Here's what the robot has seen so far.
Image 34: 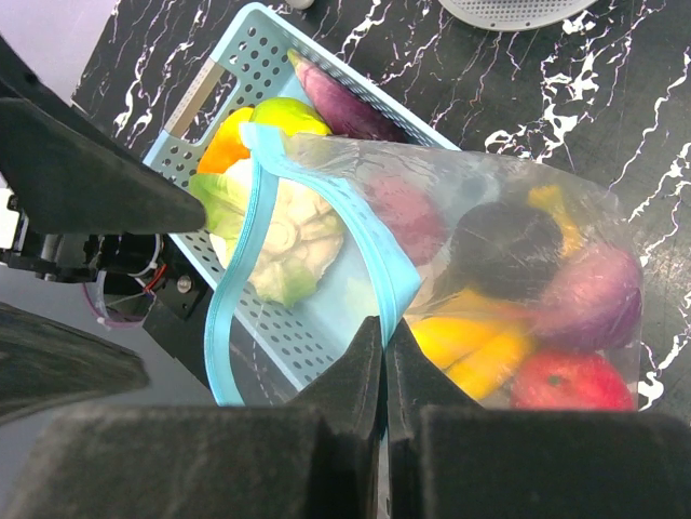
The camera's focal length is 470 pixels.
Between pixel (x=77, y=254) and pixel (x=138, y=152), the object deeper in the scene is pixel (x=138, y=152).
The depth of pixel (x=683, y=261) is 30.8 centimeters.
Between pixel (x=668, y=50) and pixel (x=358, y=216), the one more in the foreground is pixel (x=358, y=216).
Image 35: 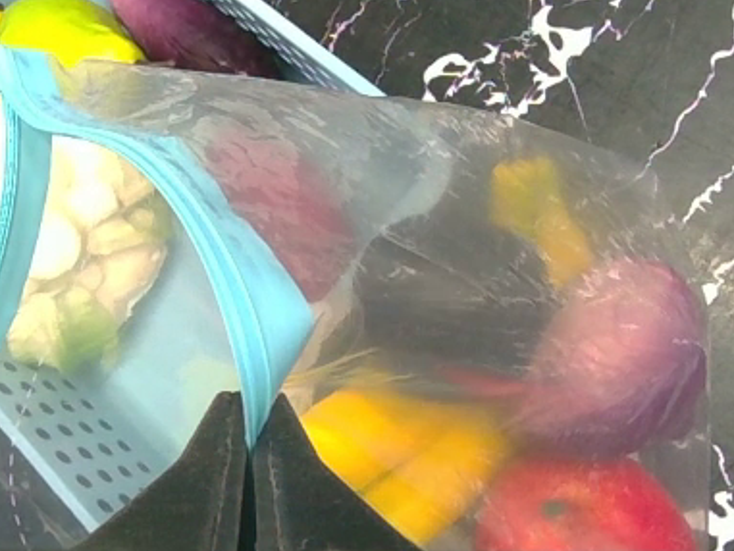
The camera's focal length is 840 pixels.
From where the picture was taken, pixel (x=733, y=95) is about 36.2 centimeters away.
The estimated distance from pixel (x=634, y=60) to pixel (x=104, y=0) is 26.9 centimeters.
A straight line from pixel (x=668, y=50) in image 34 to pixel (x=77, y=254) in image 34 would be 52.6 centimeters long.
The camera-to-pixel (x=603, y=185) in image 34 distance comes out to 33.9 centimeters.
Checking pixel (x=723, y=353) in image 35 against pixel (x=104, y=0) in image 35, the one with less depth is pixel (x=723, y=353) in image 35.
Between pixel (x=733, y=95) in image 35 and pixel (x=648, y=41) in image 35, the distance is 4.1 centimeters.
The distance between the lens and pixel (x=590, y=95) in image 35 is 37.8 centimeters.
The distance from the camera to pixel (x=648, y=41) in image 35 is 37.4 centimeters.
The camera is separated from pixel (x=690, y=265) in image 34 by 30.5 centimeters.
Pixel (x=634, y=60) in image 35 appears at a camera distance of 37.5 centimeters.
